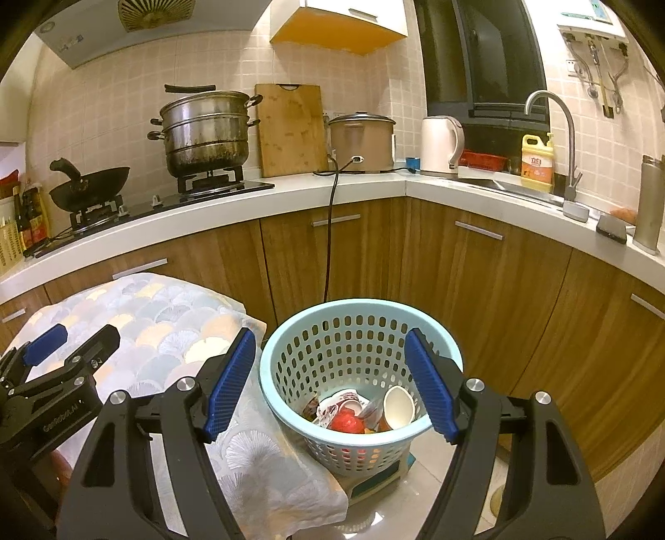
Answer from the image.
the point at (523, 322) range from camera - 48.7 centimetres
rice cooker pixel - (361, 141)
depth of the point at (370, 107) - 113.7 centimetres
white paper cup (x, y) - (398, 407)
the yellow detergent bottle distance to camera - 67.4 centimetres
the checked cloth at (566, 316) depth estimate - not found
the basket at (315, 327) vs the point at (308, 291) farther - the point at (308, 291)
